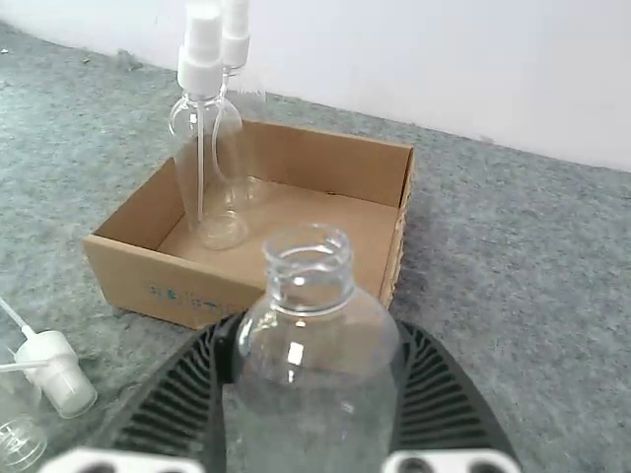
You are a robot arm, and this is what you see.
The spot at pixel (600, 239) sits 368 mm from the camera.
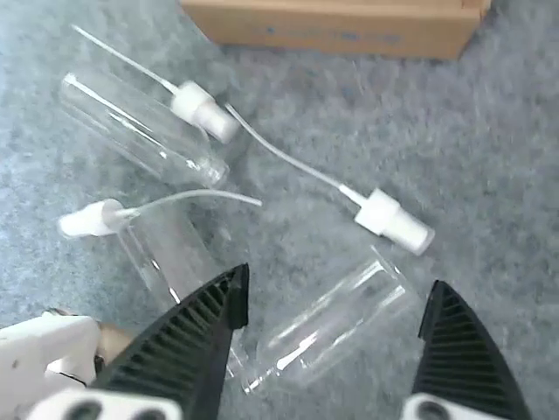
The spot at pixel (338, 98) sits 242 mm from the camera.
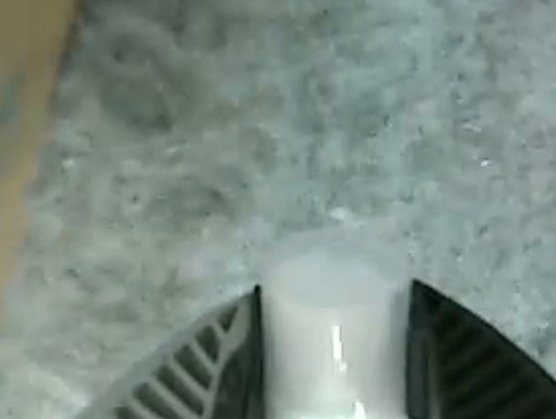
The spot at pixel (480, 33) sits 130 mm from the camera.
